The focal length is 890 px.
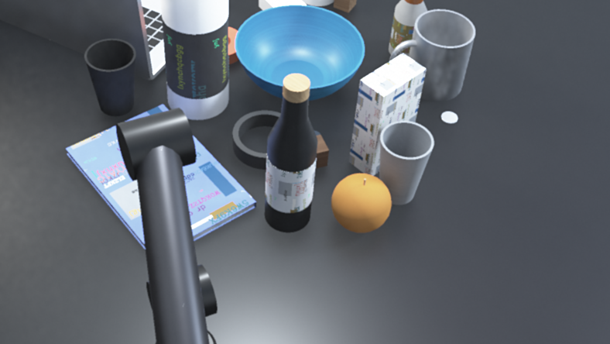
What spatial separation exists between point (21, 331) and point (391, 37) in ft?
2.293

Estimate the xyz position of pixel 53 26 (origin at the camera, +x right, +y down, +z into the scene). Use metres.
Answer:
(-0.374, -0.216, 1.338)

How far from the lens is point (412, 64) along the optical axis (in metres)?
1.151

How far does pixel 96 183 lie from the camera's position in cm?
117.0

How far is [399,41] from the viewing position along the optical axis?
1368mm

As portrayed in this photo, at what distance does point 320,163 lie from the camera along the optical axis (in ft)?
4.009

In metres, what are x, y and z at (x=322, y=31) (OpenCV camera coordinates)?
(0.027, -0.215, 1.369)

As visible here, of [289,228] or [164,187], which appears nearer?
[164,187]

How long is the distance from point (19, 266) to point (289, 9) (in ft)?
1.819

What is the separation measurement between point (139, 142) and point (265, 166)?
44.6 cm

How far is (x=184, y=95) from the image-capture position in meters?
1.244

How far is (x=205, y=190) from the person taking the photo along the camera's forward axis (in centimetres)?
117.3

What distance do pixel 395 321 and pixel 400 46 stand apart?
41.9cm

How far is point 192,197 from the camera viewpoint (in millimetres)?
1162

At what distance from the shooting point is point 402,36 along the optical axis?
4.457 ft

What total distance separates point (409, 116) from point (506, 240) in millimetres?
207

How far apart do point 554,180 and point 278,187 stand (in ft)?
1.336

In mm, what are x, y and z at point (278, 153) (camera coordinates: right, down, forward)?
(-31, -22, 1047)

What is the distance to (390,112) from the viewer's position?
114.7 centimetres
